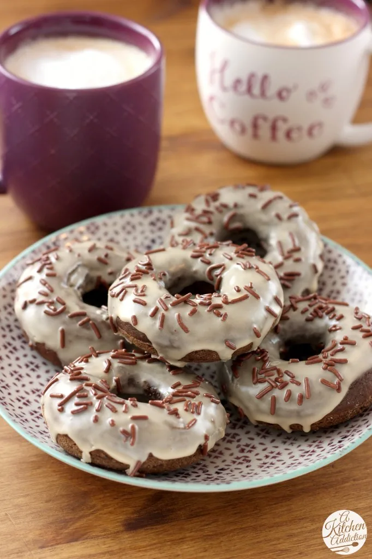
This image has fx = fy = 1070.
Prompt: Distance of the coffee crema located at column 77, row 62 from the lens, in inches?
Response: 22.6 in.

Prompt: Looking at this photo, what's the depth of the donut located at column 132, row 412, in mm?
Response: It's roughly 449 mm from the lens.

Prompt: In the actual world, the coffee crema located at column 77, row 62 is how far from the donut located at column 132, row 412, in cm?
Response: About 21.5 cm apart.

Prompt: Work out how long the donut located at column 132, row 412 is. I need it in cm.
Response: 7.8 cm.

